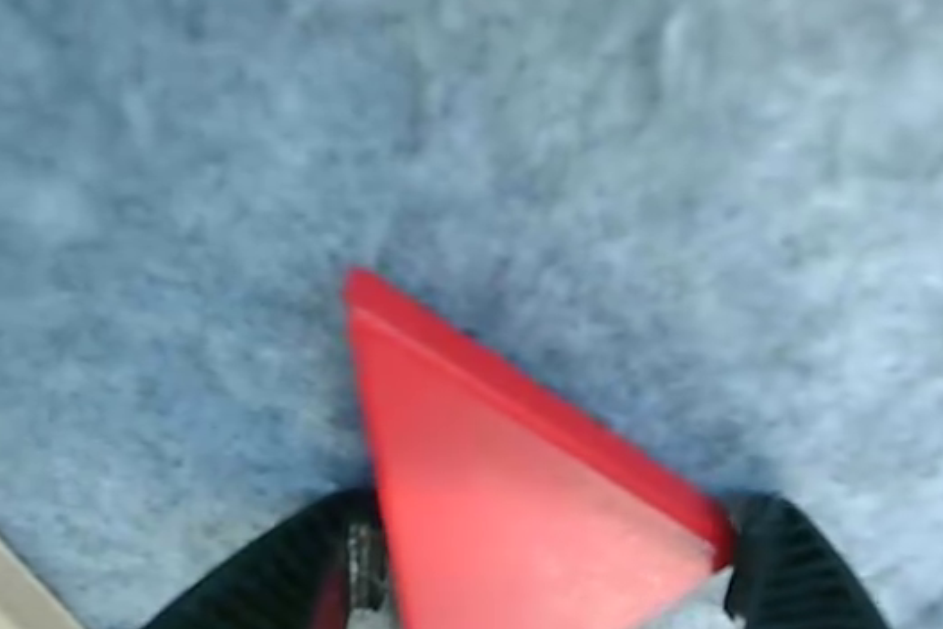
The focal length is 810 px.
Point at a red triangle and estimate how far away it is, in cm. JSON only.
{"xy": [538, 538], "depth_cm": 10.7}
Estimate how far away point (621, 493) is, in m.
0.10
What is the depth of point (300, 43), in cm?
7.8
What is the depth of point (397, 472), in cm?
10.1
